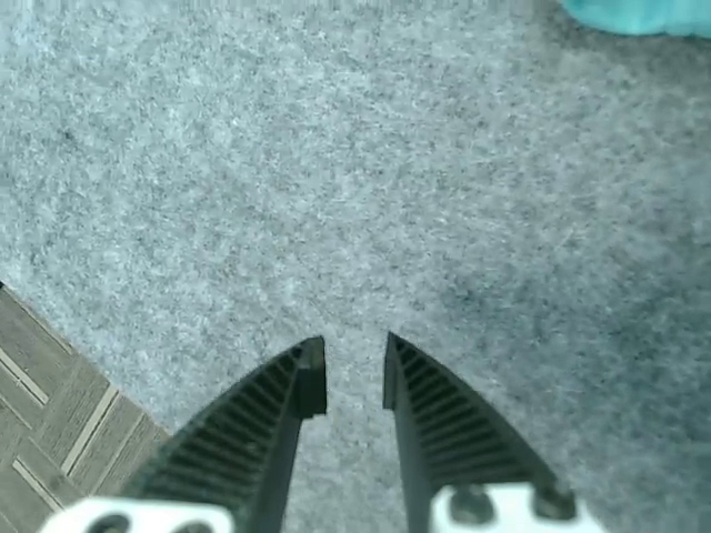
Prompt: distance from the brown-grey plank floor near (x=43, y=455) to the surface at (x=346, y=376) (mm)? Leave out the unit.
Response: 1270

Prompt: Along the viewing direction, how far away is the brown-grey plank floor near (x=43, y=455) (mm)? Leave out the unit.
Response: 1154

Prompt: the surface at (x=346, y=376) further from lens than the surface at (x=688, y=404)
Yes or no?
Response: Yes

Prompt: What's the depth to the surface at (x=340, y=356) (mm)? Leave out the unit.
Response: 177

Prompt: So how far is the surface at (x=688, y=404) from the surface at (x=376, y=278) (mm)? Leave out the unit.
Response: 98

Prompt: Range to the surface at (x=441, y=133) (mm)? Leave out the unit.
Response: 159

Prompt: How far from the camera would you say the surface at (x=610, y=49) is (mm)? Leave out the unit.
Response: 143

